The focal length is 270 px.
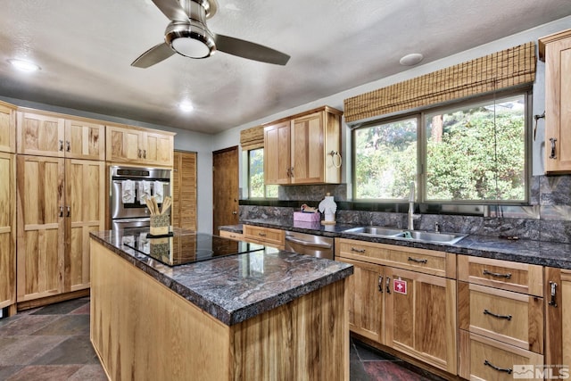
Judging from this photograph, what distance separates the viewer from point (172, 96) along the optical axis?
10.5 ft

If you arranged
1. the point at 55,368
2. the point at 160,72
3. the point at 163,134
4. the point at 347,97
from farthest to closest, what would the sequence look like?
the point at 163,134 > the point at 347,97 > the point at 160,72 > the point at 55,368

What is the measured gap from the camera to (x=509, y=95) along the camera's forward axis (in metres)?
2.09

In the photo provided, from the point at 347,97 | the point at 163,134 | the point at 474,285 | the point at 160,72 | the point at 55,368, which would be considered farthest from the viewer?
the point at 163,134

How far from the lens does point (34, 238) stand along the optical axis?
113 inches

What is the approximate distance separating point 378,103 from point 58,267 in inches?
156

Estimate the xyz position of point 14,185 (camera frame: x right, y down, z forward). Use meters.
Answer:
(-2.80, -0.06, 2.74)

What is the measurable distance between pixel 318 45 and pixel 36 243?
11.6 feet

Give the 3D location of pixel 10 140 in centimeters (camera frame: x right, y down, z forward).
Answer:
(-281, -51, 271)

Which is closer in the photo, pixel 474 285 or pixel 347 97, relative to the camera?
pixel 474 285

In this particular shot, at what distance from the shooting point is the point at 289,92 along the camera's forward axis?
122 inches

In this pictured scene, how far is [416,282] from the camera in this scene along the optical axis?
1.86m

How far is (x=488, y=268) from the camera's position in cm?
157

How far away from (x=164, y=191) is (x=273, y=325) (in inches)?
132

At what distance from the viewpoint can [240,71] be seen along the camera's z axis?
2.58 meters

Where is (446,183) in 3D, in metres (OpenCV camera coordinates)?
(1.46, -0.06, 2.40)

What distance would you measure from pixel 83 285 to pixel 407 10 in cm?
422

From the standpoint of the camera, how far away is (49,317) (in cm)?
273

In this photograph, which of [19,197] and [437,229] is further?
[19,197]

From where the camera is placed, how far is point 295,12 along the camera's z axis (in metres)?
1.73

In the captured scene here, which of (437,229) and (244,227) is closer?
(437,229)

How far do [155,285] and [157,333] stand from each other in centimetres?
19

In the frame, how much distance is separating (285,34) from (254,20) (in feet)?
0.85
